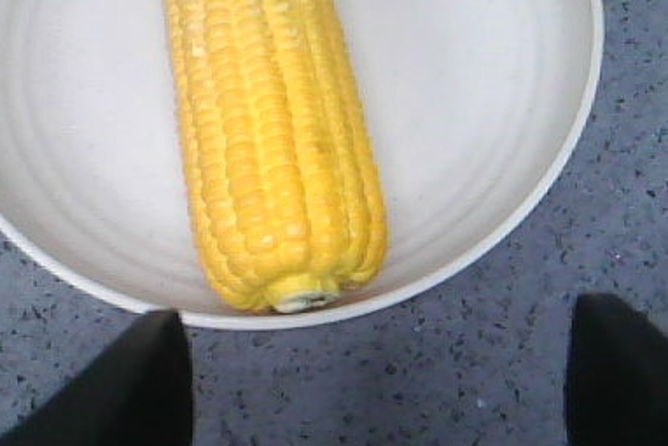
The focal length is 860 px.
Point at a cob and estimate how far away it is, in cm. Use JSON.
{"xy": [285, 205], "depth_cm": 20.0}
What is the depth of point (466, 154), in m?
0.257
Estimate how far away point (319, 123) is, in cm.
21.2
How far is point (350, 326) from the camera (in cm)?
23.9
